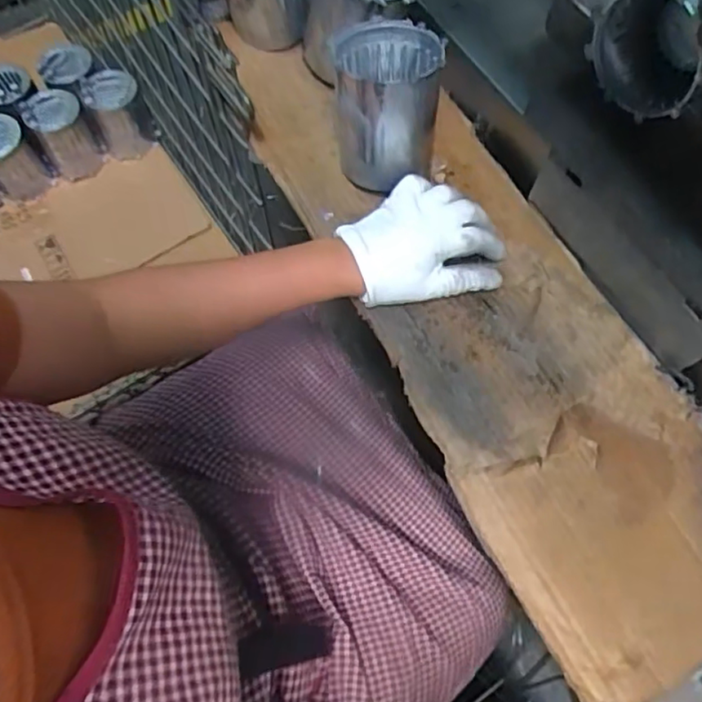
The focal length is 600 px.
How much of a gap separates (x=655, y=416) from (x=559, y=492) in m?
0.11

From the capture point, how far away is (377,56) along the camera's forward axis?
0.55m

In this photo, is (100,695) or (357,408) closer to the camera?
(100,695)

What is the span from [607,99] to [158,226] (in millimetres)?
865

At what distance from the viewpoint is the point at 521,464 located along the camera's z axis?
47.6 cm

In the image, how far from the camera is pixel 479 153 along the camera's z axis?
1.977ft

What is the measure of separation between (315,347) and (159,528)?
473 millimetres

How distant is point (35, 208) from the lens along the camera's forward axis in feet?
3.26

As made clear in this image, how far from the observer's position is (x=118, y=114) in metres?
1.00

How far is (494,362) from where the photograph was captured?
1.675 ft

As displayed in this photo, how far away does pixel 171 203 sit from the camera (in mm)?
1105

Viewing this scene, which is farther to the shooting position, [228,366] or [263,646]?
[228,366]

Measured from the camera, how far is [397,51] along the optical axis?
53.9cm

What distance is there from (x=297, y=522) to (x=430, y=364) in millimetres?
212

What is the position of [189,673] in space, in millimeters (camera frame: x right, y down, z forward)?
(-79, 157, 294)

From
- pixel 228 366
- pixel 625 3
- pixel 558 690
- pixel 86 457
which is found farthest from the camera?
pixel 558 690

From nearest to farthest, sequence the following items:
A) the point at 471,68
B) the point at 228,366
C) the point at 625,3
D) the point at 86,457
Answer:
1. the point at 86,457
2. the point at 625,3
3. the point at 471,68
4. the point at 228,366

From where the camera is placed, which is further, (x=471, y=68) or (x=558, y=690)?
(x=558, y=690)

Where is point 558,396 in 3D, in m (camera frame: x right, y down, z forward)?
(0.174, 0.038, 0.504)

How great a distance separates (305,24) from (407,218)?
0.28 meters

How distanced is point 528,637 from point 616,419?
2.627 ft

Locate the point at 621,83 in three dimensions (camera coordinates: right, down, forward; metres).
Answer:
(0.213, -0.211, 0.474)

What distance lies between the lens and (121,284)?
1.520 feet
